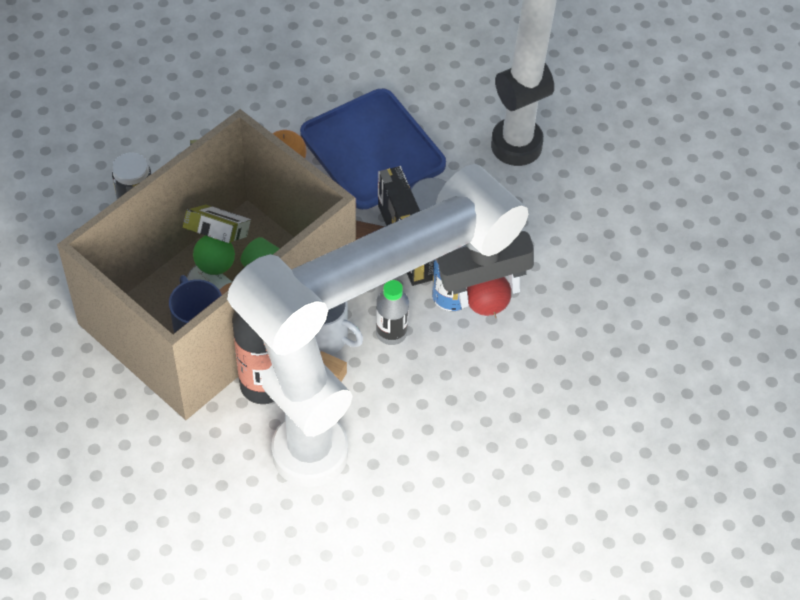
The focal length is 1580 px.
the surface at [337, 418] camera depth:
2.31 meters.
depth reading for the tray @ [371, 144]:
2.80 meters.
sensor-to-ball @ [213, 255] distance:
2.52 meters.
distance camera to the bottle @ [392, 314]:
2.49 meters.
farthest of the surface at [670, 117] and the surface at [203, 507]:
The surface at [670, 117].
